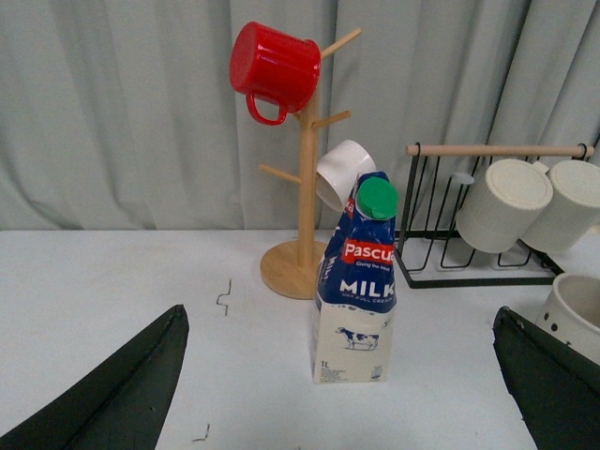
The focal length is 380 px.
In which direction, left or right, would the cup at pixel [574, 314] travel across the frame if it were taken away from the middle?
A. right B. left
A
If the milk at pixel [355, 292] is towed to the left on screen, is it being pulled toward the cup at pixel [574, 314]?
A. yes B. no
B
